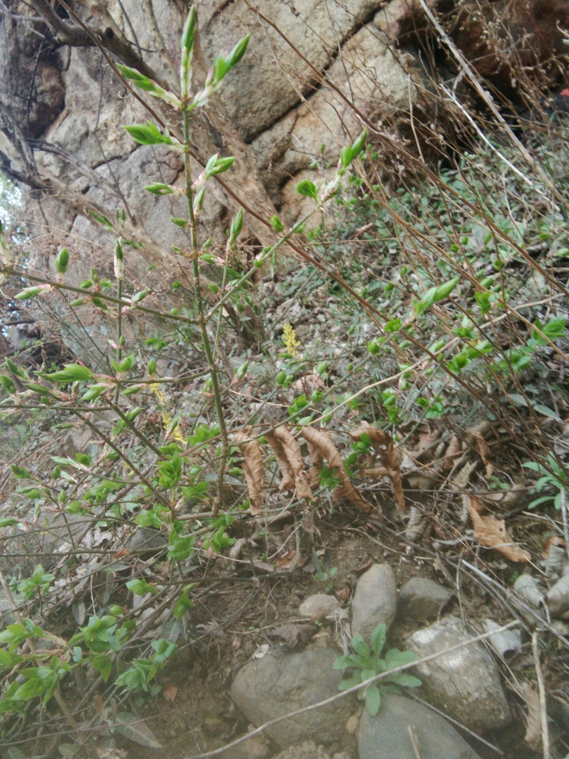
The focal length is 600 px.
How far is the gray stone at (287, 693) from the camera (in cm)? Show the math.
Opposite edges: (230, 696), (356, 696)
Actual size ≈ 11.5 cm
Size in the image = 356 − 230 = 126 px
Depth = focal length × actual size ÷ size in the image = 600 × 11.5 ÷ 126 = 54.8 cm
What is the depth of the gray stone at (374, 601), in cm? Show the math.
Opposite edges: (369, 568), (369, 637)
Actual size ≈ 6.7 cm
Size in the image = 637 − 568 = 69 px
Depth = focal length × actual size ÷ size in the image = 600 × 6.7 ÷ 69 = 58.3 cm
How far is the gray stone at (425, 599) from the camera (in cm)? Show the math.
Opposite edges: (397, 597), (452, 597)
Actual size ≈ 5.2 cm
Size in the image = 452 − 397 = 55 px
Depth = focal length × actual size ÷ size in the image = 600 × 5.2 ÷ 55 = 56.7 cm
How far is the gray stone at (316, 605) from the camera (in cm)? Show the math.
Opposite edges: (301, 616), (335, 597)
Actual size ≈ 4.0 cm
Size in the image = √((335 − 301)² + (616 − 597)²) = 39 px
Depth = focal length × actual size ÷ size in the image = 600 × 4.0 ÷ 39 = 61.5 cm
